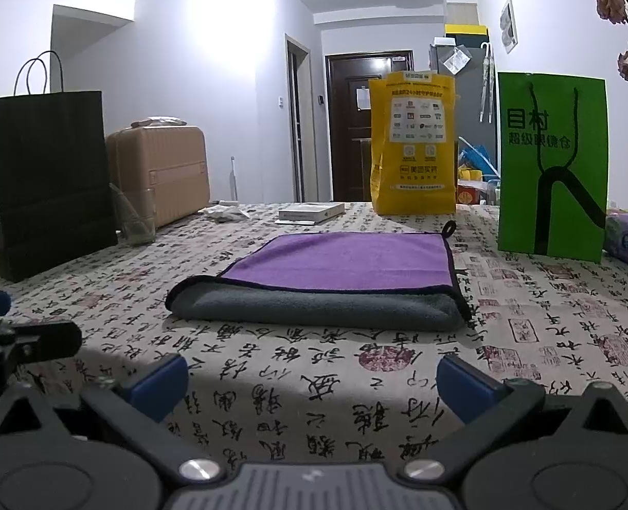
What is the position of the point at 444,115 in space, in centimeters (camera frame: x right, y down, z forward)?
(27.2, -29.3, 73.1)

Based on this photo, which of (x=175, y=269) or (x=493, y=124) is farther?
(x=493, y=124)

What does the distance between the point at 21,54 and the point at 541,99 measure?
10.609ft

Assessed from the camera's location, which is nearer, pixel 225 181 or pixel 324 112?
pixel 225 181

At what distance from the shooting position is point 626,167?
840 millimetres

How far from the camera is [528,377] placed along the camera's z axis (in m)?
0.23

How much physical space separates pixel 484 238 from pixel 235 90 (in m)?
2.95

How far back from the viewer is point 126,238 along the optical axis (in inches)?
27.39

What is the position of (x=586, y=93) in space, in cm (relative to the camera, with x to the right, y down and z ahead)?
(38.1, -23.2, 40.2)

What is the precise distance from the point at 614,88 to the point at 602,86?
74.0 centimetres

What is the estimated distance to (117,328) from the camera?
1.145ft

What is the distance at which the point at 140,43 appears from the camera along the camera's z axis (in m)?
3.11

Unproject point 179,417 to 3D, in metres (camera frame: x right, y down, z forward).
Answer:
(-0.113, 0.135, 0.287)

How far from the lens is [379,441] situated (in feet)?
0.76

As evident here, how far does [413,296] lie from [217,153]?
314.7cm

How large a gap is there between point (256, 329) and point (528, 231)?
16.29 inches

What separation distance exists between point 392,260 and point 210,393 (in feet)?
1.01

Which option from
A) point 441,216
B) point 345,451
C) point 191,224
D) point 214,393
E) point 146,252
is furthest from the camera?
point 191,224

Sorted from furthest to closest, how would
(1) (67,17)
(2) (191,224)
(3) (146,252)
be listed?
1. (1) (67,17)
2. (2) (191,224)
3. (3) (146,252)

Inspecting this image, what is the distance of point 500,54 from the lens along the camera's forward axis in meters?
2.42

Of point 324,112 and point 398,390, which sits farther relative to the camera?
point 324,112

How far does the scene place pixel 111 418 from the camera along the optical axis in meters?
0.07

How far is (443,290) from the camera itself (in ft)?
1.07
